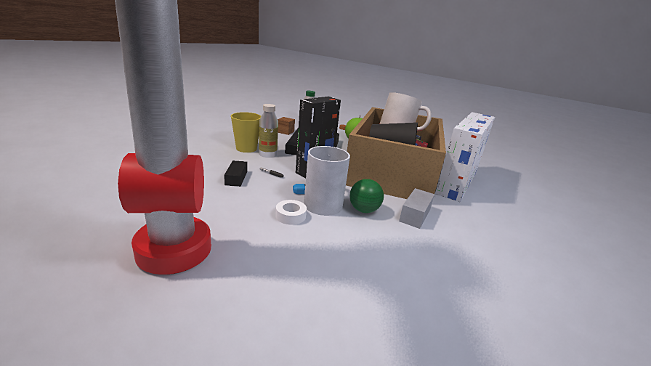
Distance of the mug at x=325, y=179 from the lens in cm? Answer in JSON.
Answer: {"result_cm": 58.2}
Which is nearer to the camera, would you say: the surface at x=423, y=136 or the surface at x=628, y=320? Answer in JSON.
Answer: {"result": "surface at x=628, y=320"}
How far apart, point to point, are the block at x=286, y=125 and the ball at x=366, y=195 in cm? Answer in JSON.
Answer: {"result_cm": 49.5}
